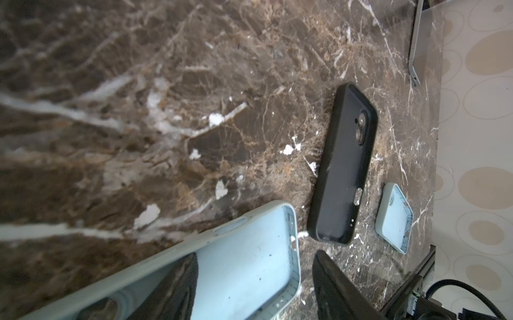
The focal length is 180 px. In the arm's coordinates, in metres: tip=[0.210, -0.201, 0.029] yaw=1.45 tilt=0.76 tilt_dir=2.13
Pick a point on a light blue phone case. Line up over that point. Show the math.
Light blue phone case: pixel (244, 249)
Where the gripper would land: (231, 246)
Gap right in the image ≈ 0.010 m
Gap up in the image ≈ -0.005 m
Image right, in the arm's axes = (cos(yaw), sin(yaw)) = (cos(1.45), sin(1.45)) = (0.121, 0.993)
Image up, in the arm's axes = (-sin(yaw), cos(yaw)) = (-0.993, 0.121)
Move = gap right · image right + gap up · image up = 0.010 · (0.121, 0.993) + (-0.005) · (-0.993, 0.121) = (0.006, 0.009) m
New position = tip + move = (0.210, -0.201) + (0.006, 0.009) = (0.216, -0.192) m
Length of the move = √(0.006² + 0.009²) = 0.011 m
Lined up before moving (within 0.02 m)? 0.011 < 0.02, so yes
